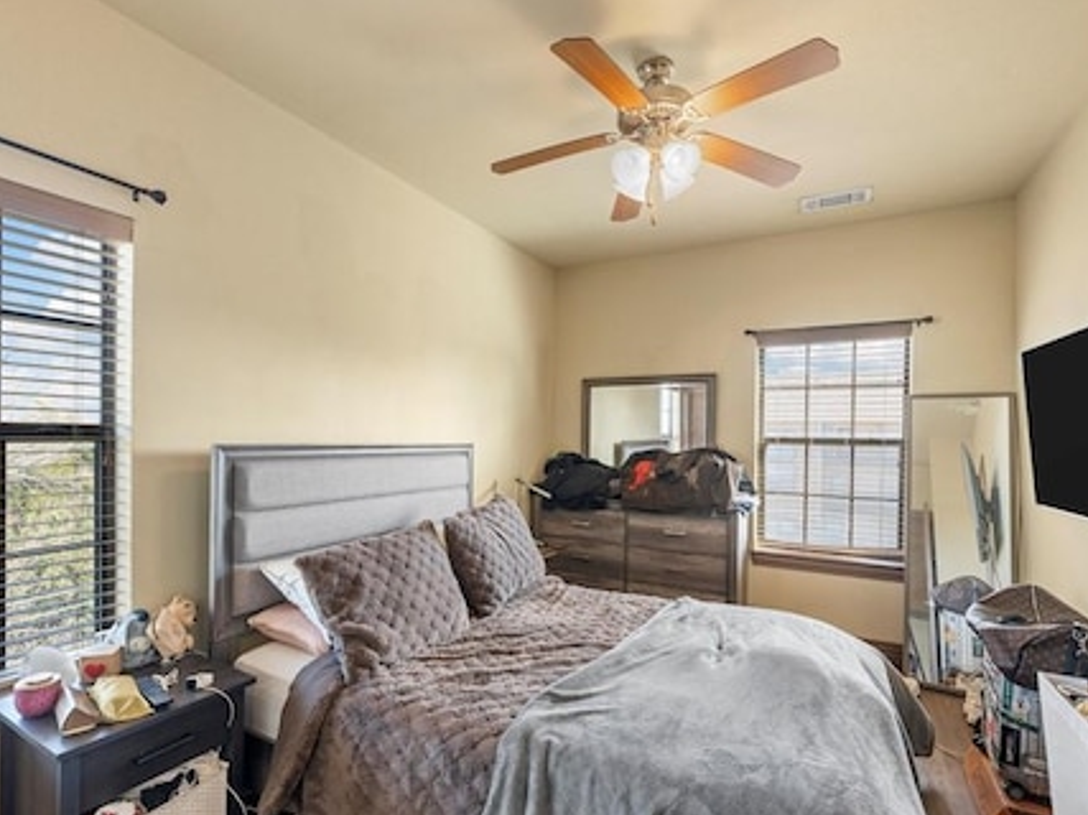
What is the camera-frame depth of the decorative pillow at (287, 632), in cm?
217.6
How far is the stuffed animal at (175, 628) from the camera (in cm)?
197.6
